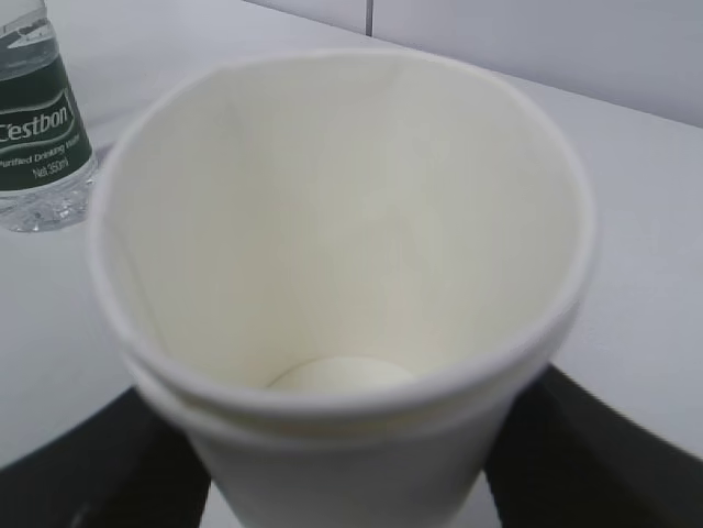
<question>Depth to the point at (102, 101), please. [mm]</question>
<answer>Estimated at 403 millimetres.</answer>
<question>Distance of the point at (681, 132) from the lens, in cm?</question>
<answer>Its depth is about 38 centimetres.</answer>
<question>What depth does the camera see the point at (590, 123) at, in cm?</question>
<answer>Depth: 39 centimetres.</answer>
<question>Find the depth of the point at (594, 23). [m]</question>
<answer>The camera is 0.41 metres from the point at (594, 23).</answer>
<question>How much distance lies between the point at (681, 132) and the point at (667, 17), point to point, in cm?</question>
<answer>8 centimetres</answer>
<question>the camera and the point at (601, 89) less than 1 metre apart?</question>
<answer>yes</answer>
